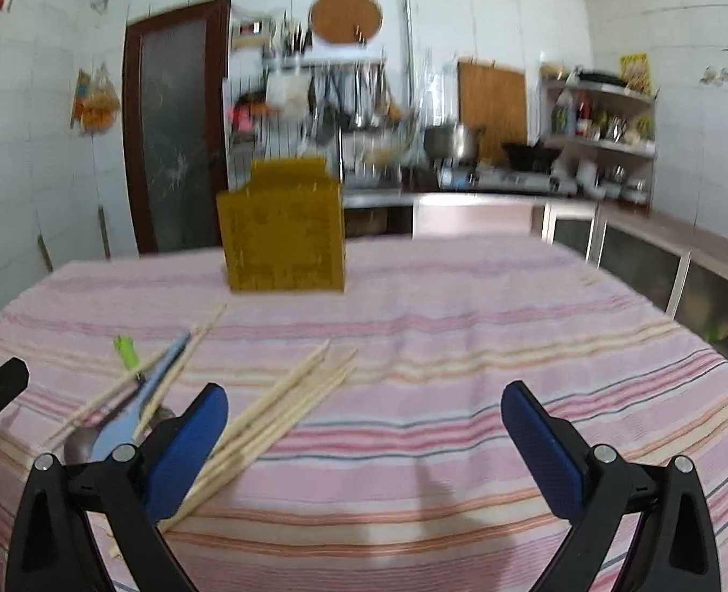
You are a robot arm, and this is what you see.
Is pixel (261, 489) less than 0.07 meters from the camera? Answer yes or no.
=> no
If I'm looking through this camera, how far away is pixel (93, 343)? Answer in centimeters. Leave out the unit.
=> 29.0
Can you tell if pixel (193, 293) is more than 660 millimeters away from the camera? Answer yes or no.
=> no
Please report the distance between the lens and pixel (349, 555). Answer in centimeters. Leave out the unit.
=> 12.7
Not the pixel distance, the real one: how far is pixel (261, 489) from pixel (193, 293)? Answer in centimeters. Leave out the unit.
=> 32.3
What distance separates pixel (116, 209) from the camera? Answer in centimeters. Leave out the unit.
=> 149.7
